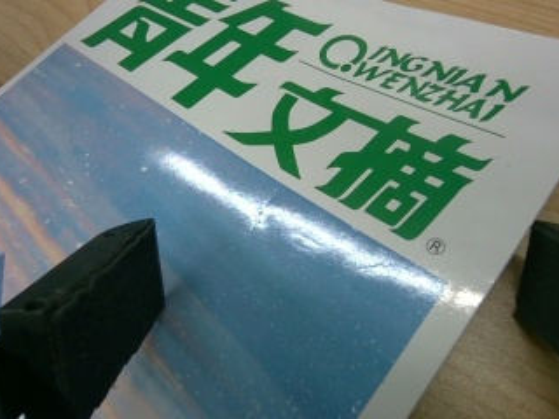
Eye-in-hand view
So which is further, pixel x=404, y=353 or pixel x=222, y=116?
pixel x=222, y=116
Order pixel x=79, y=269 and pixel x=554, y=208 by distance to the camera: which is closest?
pixel x=79, y=269
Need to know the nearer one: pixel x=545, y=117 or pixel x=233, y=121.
pixel x=545, y=117
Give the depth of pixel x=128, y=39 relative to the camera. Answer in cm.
15.2
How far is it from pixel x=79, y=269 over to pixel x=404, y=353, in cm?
6.2
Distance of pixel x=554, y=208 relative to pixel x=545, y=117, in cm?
2.9
